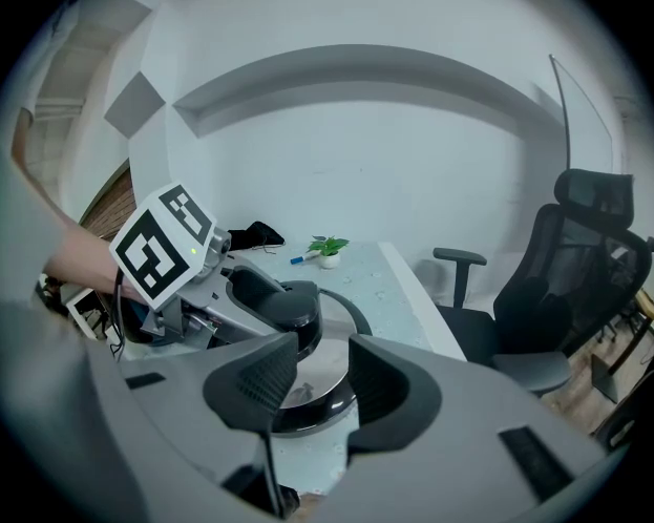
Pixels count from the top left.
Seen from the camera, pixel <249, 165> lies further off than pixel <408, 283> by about 221 mm.
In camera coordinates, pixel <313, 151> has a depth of 551 mm.
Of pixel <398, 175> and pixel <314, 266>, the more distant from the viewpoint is pixel <398, 175>.
